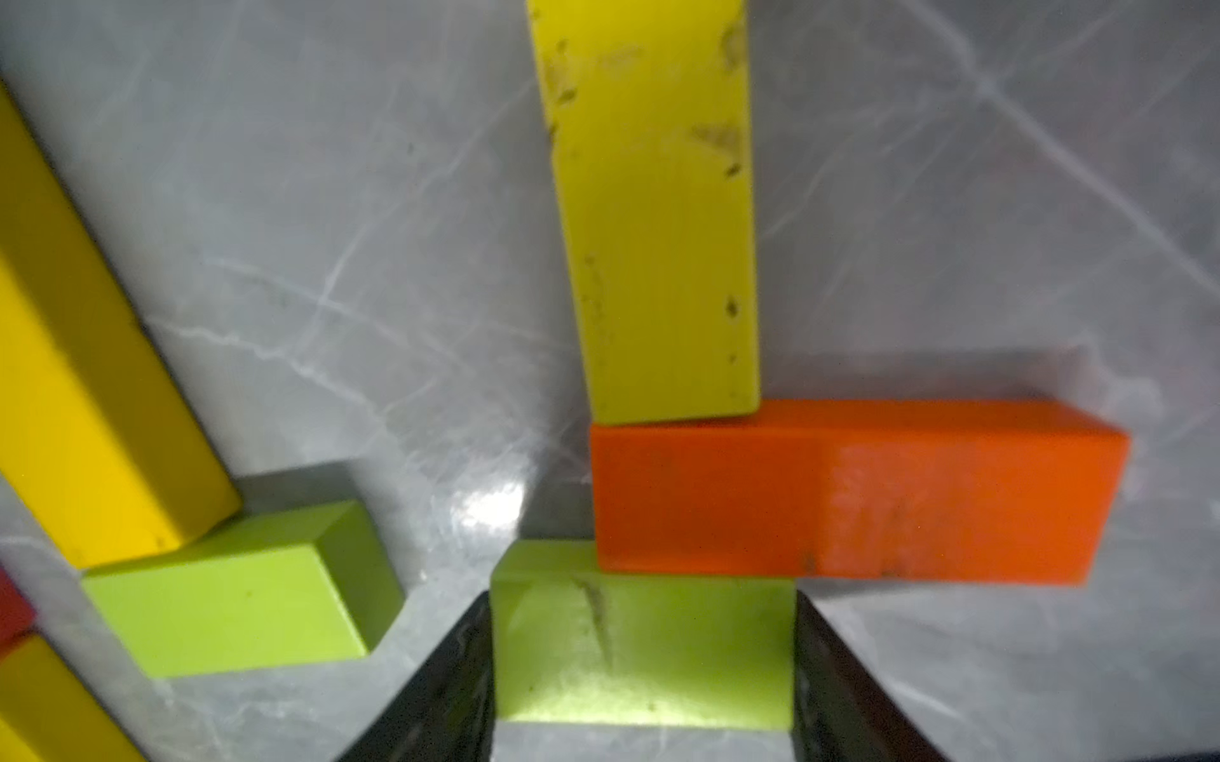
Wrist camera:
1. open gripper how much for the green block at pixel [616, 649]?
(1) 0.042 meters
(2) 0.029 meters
2
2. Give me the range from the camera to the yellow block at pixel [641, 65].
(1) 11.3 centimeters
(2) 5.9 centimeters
2
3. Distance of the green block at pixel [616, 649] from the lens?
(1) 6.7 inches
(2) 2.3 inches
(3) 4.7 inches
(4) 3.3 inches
4
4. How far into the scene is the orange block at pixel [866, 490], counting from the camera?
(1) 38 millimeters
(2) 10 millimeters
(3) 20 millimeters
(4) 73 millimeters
4
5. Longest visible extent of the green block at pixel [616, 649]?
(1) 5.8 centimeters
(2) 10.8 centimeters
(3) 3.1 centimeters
1
